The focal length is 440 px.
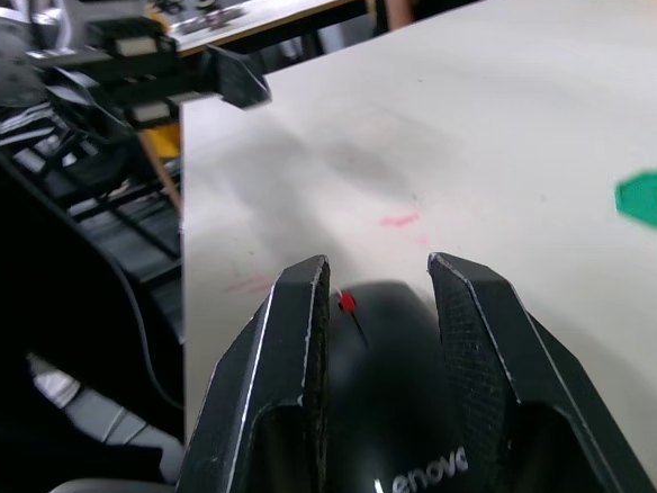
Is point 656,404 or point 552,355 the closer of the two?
point 552,355

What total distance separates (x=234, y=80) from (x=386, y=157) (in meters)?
0.12

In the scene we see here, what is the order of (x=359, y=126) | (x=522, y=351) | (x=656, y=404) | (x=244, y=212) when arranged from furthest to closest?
(x=359, y=126), (x=244, y=212), (x=656, y=404), (x=522, y=351)

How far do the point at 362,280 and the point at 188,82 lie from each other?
6.73 inches

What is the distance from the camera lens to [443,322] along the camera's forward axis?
0.09 m

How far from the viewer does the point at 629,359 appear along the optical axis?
0.14 metres

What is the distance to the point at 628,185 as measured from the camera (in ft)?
0.70

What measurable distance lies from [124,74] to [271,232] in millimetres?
125

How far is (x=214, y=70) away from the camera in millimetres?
265

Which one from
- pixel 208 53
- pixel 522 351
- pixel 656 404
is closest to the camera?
pixel 522 351

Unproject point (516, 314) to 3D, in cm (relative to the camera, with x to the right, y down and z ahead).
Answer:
(3.0, 1.1, 7.0)

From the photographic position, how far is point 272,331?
0.222 ft

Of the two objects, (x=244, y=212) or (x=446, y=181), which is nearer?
(x=446, y=181)

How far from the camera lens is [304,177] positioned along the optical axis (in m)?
0.33

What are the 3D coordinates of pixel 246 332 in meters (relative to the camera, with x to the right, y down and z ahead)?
(-0.013, 0.014, 0.071)

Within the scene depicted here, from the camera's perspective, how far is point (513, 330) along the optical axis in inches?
2.63

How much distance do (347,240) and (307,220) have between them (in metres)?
0.04

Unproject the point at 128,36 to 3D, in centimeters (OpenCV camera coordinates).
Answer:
(-11.2, -11.7, 24.1)

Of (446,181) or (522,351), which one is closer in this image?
(522,351)

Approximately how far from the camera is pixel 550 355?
0.210ft

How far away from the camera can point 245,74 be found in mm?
237

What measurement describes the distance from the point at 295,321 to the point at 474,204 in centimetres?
19.7

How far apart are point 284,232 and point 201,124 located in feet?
1.05
